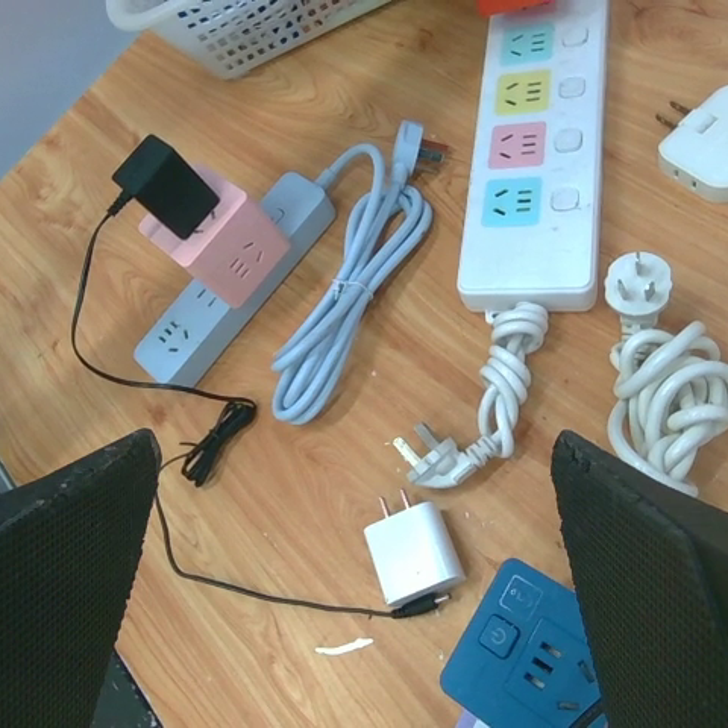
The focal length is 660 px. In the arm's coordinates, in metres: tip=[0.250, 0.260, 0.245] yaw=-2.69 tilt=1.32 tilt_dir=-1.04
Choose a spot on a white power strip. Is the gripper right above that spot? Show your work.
White power strip: pixel (530, 241)
Spot straight below the gripper: (503, 573)
Error right in the image ≈ 0.035 m
Error up in the image ≈ 0.180 m
Image right, in the arm's axes = (cos(yaw), sin(yaw)) = (cos(-2.69), sin(-2.69)) = (-0.900, -0.436)
Image up, in the arm's axes = (-sin(yaw), cos(yaw)) = (0.436, -0.900)
Move = error right · image right + error up · image up = 0.035 · (-0.900, -0.436) + 0.180 · (0.436, -0.900) = (0.047, -0.177) m
Target = tip + move = (0.250, 0.260) + (0.047, -0.177) = (0.297, 0.083) m
Distance to move = √(0.047² + (-0.177)²) = 0.183 m
Lined up (within 0.02 m)? 0.183 ≥ 0.02, so no
